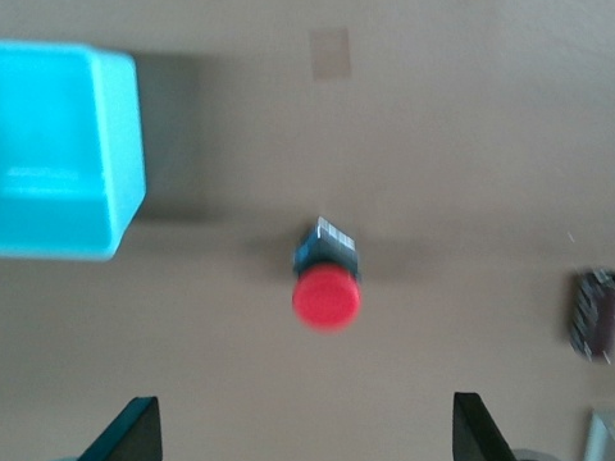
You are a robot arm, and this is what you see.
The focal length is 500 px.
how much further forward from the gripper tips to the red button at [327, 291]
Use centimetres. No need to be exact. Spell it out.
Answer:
Eleven centimetres
